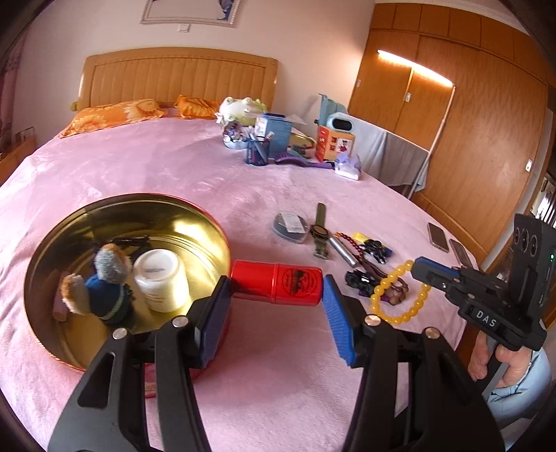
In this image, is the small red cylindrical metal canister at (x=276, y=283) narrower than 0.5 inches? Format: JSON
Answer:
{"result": false}
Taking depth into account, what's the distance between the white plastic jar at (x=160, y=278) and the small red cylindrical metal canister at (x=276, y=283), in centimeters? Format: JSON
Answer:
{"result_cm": 14.2}
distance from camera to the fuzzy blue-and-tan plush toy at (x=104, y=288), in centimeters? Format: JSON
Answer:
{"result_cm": 16.5}
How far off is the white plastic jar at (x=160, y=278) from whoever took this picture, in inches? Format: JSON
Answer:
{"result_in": 7.5}
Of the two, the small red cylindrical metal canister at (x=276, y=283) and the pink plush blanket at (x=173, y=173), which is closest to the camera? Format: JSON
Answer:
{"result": "small red cylindrical metal canister"}
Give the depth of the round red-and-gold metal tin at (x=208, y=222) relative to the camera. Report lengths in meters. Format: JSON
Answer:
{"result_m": 0.264}
